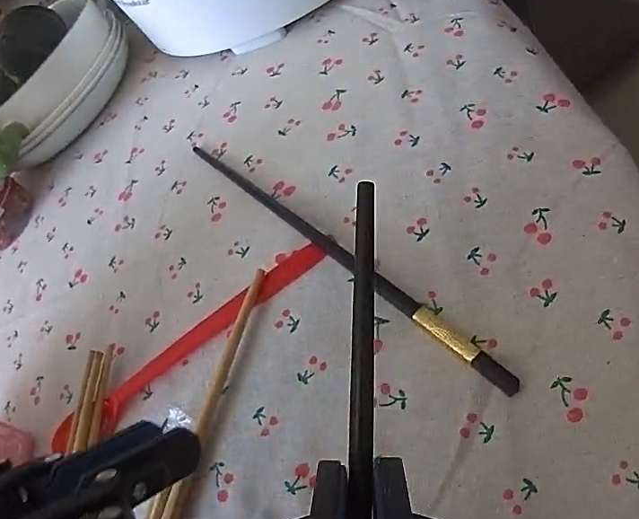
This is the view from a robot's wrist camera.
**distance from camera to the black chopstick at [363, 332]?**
147 millimeters

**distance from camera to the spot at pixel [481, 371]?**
199 millimeters

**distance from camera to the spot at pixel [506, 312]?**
210 millimeters

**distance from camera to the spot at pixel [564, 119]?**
246 millimeters

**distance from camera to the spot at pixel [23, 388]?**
315 millimeters

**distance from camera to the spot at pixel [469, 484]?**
182 millimeters

